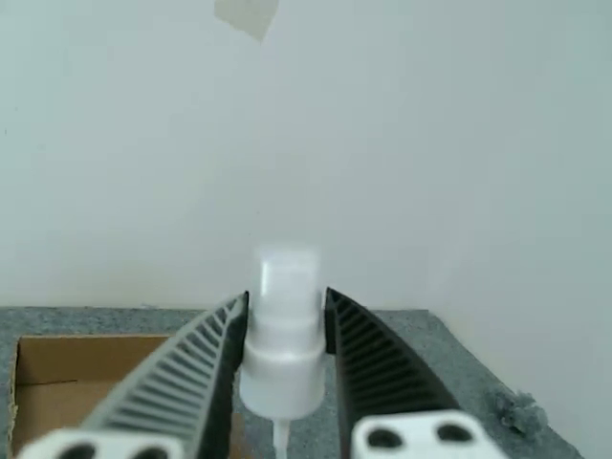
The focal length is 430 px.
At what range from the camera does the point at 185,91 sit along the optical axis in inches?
16.91

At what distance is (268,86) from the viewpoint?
0.460 m

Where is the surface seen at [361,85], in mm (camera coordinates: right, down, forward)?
(68, -176, 514)

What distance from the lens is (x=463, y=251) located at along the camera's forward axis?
0.787 meters

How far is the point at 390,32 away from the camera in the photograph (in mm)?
495

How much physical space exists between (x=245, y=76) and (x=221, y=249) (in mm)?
217

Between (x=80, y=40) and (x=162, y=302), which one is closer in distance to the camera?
(x=80, y=40)

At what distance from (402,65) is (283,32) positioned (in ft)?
0.533

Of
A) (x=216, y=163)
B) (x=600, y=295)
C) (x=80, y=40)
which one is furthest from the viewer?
(x=600, y=295)

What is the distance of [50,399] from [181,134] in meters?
0.272

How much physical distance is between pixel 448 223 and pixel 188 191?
0.454m

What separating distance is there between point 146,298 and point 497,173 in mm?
582

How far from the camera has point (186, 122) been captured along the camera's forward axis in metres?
0.447

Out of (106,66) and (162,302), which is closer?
(106,66)

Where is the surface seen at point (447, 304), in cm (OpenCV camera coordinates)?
(26.7, 13.4, 81.4)

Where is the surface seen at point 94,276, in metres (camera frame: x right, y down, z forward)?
(-0.244, 0.050, 0.501)

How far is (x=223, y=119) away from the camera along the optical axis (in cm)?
46.0

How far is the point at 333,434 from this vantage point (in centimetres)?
41.5

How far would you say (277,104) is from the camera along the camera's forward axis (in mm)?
476

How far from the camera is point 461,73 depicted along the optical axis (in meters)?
0.566

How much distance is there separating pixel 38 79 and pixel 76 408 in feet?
0.935

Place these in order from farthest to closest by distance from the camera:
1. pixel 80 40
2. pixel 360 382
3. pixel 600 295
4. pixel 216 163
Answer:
1. pixel 600 295
2. pixel 216 163
3. pixel 80 40
4. pixel 360 382

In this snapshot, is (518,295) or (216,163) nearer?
(216,163)
